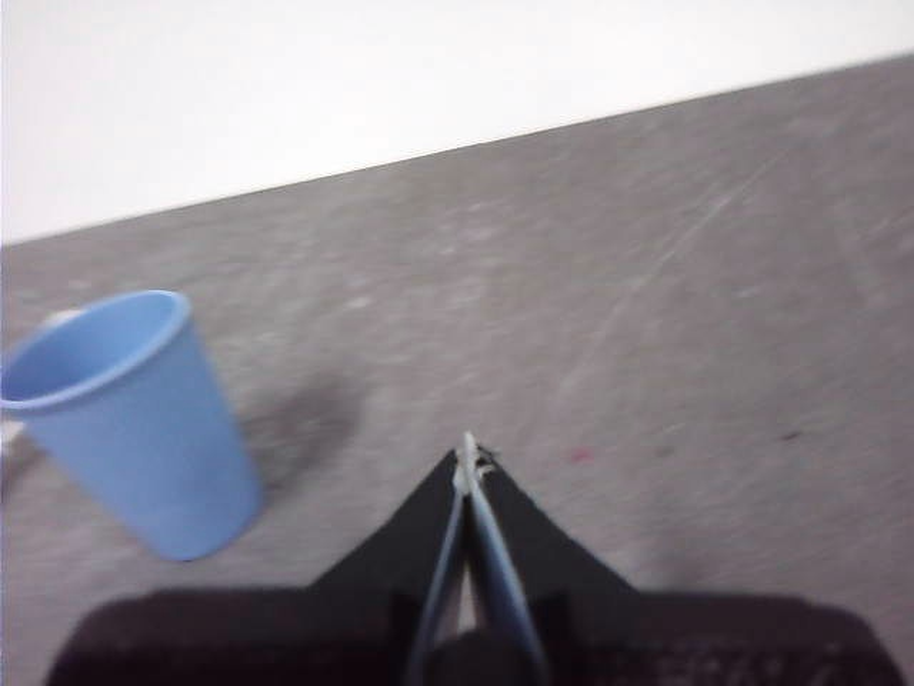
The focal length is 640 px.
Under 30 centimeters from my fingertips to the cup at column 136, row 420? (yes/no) yes
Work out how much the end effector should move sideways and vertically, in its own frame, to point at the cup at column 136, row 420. left by 12.8 centimeters; down by 4.6 centimeters
